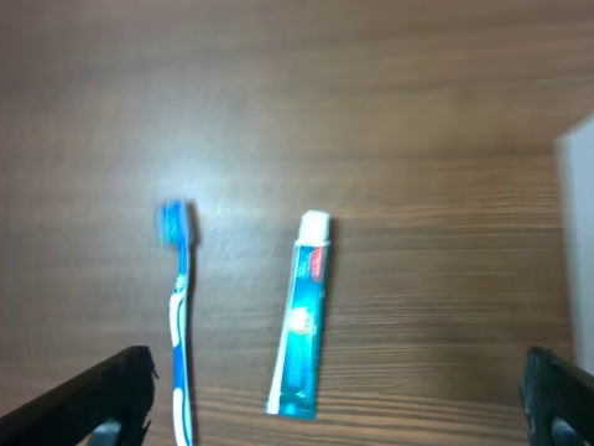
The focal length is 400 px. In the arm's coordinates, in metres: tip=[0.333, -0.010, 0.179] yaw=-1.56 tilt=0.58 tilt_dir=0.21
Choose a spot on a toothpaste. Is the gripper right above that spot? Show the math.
Toothpaste: at (293, 388)
Spot straight below the gripper: (372, 301)
Offset right in the picture ~ -0.054 m
Offset up in the picture ~ -0.060 m
Picture right, in the arm's axes = (cos(yaw), sin(yaw)) = (cos(-1.56), sin(-1.56)) = (0.011, -1.000)
Picture up, in the arm's axes = (-sin(yaw), cos(yaw)) = (1.000, 0.011)
Move = offset right * picture right + offset up * picture up = -0.054 * (0.011, -1.000) + (-0.060) * (1.000, 0.011) = (-0.061, 0.053) m
Goal = tip + move = (0.333, -0.010) + (-0.061, 0.053) = (0.272, 0.043) m
Length of the move = sqrt((-0.061)**2 + 0.053**2) = 0.081 m
Lined up (within 0.02 m)? 0.081 >= 0.02, so no
